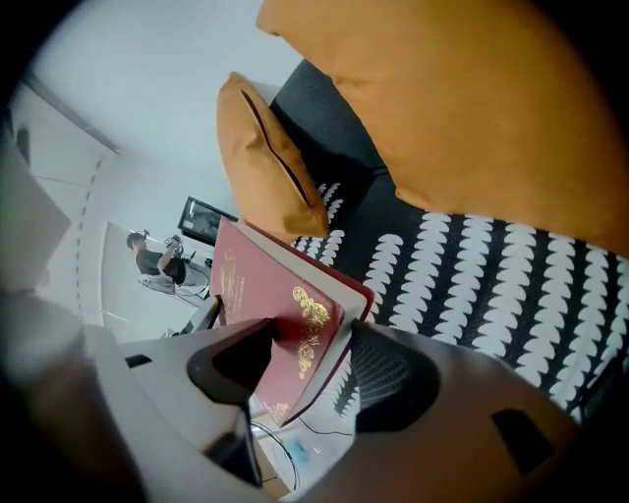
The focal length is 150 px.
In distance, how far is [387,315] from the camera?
0.207m

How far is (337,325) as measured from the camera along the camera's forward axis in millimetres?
74

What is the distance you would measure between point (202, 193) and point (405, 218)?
7.882 ft

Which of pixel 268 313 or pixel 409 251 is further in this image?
pixel 409 251

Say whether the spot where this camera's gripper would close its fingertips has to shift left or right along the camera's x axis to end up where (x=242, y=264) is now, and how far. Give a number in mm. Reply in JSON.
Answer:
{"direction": "left", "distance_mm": 64}

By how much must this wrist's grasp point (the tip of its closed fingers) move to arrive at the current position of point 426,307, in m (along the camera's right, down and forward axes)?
(0.163, 0.031, 0.067)

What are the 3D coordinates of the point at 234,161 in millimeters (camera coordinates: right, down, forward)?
(-197, -212, 306)

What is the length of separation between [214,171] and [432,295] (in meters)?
1.642

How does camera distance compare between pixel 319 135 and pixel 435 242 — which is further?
pixel 319 135

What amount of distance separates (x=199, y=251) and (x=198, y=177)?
115.0 cm

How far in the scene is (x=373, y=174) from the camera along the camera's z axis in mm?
324

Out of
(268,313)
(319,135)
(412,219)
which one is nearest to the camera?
(268,313)

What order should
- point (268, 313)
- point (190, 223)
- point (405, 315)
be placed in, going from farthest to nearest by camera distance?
point (190, 223), point (405, 315), point (268, 313)

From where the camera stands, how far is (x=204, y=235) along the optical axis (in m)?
1.422

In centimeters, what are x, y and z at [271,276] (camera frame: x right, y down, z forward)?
(-3.3, 2.1, 10.8)

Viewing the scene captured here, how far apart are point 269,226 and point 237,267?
19.6 centimetres

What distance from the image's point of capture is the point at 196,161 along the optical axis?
964 mm

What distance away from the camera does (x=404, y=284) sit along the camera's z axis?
0.682ft

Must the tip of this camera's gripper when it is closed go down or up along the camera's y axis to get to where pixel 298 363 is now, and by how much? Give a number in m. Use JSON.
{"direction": "down", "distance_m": 0.030}

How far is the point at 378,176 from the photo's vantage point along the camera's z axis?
0.319 metres

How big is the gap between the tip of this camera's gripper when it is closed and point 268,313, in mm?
30

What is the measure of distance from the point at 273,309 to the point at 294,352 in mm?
35

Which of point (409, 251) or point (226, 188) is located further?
point (226, 188)

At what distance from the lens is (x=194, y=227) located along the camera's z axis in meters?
1.331

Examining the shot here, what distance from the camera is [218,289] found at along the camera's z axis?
0.178 metres

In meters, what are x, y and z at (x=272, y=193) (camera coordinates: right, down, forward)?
(-0.087, -0.112, 0.285)

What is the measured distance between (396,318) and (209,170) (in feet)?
5.470
